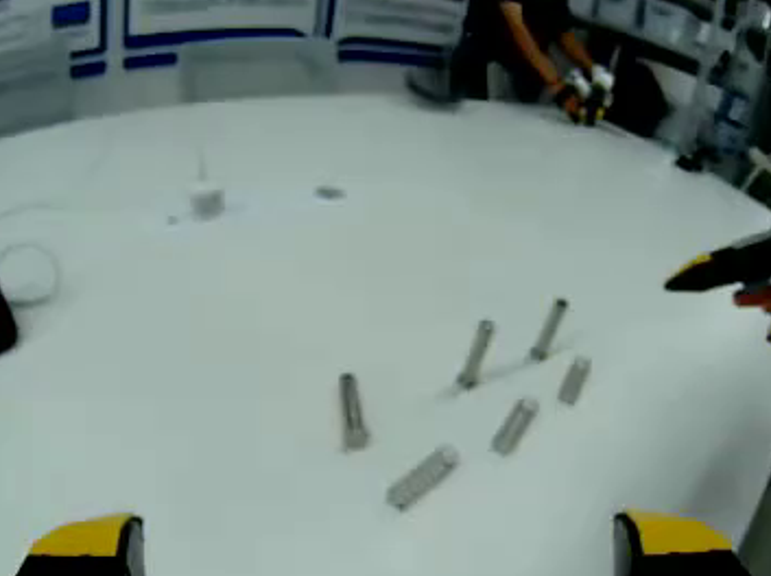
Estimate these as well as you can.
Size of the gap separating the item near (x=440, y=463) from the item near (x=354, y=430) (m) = 0.037
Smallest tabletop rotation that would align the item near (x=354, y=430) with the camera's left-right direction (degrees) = 80
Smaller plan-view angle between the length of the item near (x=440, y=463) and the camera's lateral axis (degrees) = 45
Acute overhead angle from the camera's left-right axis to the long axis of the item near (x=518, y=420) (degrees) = 55
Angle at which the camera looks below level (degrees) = 34
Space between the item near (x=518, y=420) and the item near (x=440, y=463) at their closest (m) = 0.033
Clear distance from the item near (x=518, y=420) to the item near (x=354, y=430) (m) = 0.087
